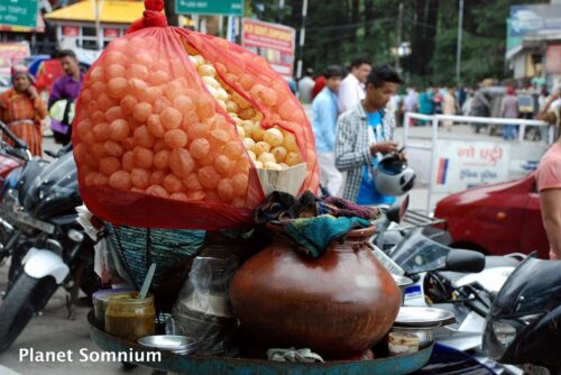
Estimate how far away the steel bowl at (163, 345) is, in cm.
224.2
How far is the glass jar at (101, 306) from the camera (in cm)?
247.1
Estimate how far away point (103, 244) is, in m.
2.69
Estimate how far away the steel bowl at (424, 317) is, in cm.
252.7
